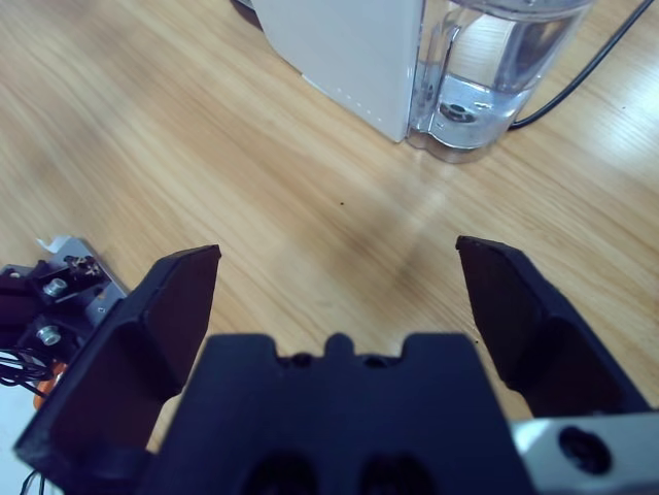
Prompt: Please tell me the depth of the spot at 12,332 as seen from the camera. In cm, please.
Response: Maybe 23.6 centimetres.

Prompt: How far into the scene is the spot at 58,323, counting from the camera? In cm, please.
Response: It's about 25.5 centimetres away.

Prompt: What's the distance from my viewpoint to the spot at 402,258? In cm, please.
Response: It's about 26.2 centimetres away.

